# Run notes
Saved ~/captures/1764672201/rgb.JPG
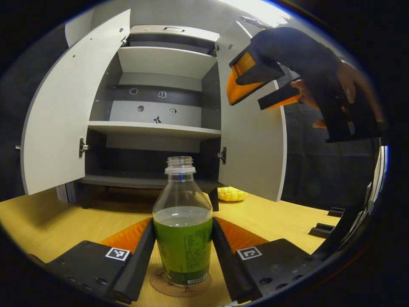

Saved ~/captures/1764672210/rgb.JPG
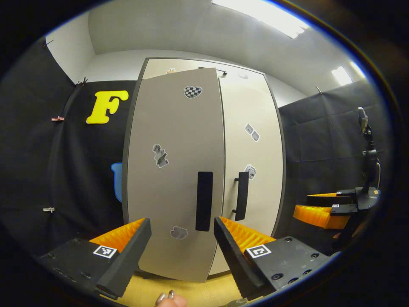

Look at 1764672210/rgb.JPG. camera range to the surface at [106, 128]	0.669 m
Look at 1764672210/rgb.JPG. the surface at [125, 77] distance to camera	0.992 m
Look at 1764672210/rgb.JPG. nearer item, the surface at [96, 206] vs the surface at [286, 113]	the surface at [96, 206]
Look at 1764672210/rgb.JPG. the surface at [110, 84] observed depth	0.703 m
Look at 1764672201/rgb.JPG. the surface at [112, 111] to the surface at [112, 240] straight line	0.738 m
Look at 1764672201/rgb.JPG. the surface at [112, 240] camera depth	0.069 m
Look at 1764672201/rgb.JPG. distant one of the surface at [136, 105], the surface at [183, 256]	the surface at [136, 105]
